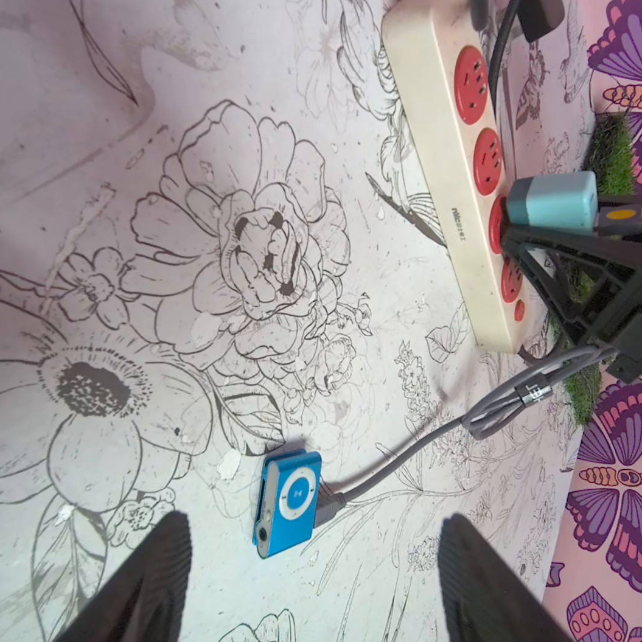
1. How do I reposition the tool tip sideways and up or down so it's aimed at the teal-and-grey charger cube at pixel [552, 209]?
Right by 143 mm, then up by 24 mm
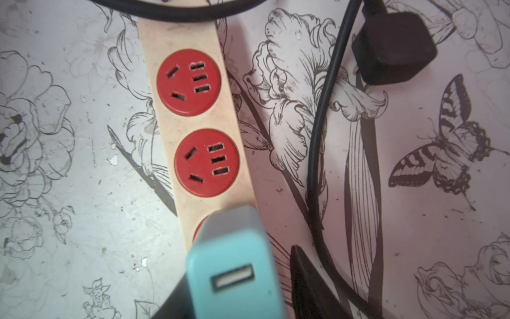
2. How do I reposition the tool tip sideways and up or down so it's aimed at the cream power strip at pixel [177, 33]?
Left by 44 mm, then up by 101 mm
